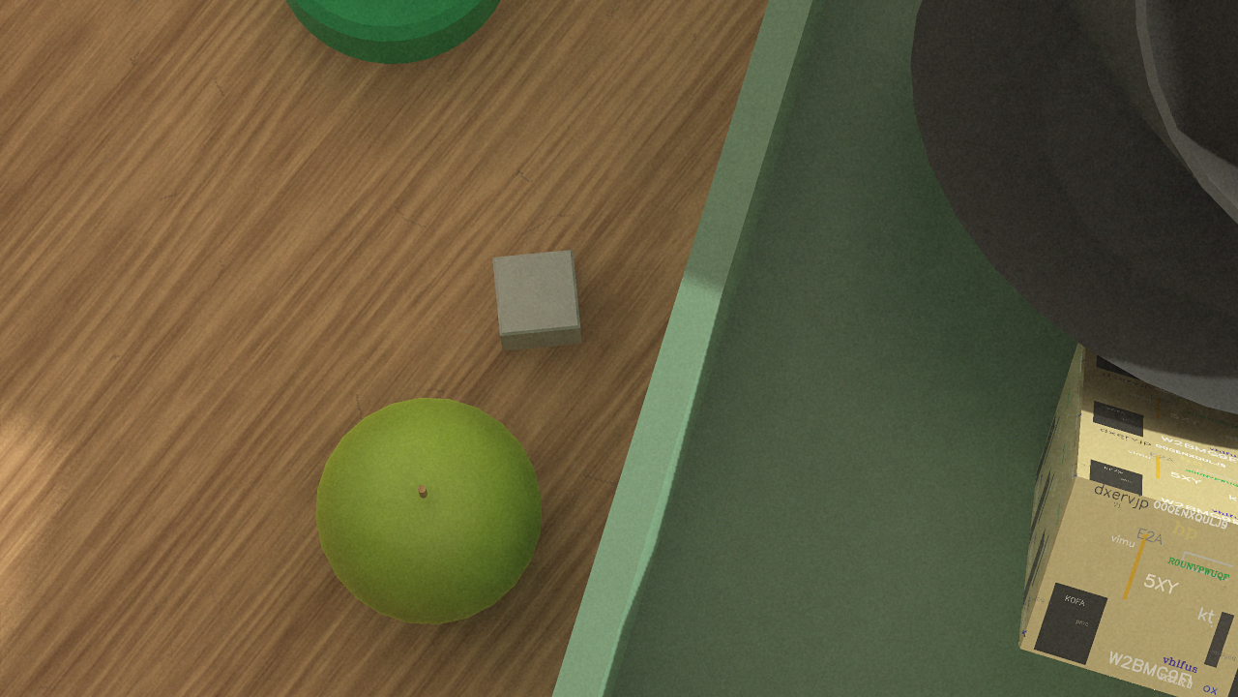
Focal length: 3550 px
Measured from the camera, the cube at 537,300 is 1175 millimetres away.
The range from the camera to the surface at 308,18 is 1199 millimetres.
Seen from the camera, the surface at 593,662 lies at a depth of 1058 millimetres.
From the lens, the surface at 853,97 is about 1214 millimetres away.
From the surface at 308,18 to the cube at 537,300 it is 126 millimetres.
The estimated depth of the surface at 1221,333 from the camera is 1094 millimetres.
The surface at 593,662 and the surface at 916,33 sit about 227 millimetres from each other.
